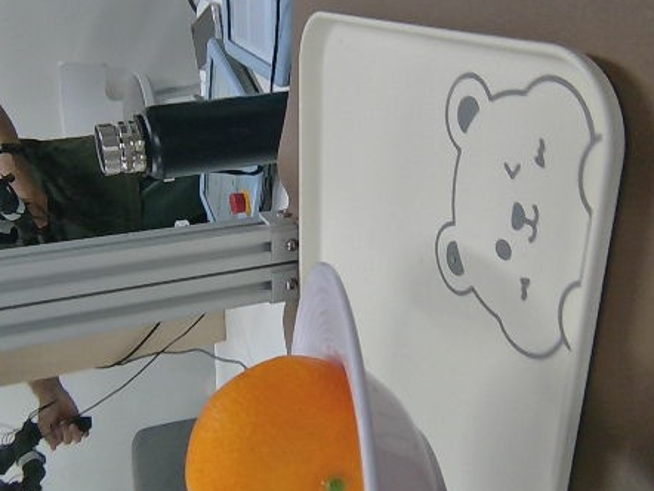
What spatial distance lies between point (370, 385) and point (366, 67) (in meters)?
0.256

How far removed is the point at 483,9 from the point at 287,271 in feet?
1.044

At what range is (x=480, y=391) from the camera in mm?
351

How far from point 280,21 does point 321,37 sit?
0.967 ft

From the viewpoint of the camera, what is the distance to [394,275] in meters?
0.418

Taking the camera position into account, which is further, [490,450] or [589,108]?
[490,450]

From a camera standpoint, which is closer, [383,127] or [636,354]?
[636,354]

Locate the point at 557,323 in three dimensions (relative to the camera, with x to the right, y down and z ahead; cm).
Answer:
(9.5, 3.2, 28.4)

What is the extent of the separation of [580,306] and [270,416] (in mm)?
138

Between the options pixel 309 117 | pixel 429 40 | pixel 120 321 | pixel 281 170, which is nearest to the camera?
pixel 429 40

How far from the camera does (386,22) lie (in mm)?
369

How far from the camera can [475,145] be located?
1.043 feet

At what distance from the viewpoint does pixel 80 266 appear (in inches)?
19.28

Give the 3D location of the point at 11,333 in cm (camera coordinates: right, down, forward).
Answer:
(-22.5, 6.3, 48.3)

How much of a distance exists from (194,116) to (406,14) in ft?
0.951

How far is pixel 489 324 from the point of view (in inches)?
13.11

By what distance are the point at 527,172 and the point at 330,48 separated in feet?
0.667

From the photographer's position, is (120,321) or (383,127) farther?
(120,321)

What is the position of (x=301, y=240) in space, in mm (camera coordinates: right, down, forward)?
(-20, -4, 527)

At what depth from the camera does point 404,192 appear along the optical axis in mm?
389

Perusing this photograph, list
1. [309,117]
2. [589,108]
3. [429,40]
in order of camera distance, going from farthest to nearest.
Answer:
[309,117] > [429,40] > [589,108]

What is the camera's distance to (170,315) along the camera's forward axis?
0.536 m

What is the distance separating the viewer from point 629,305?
9.97 inches
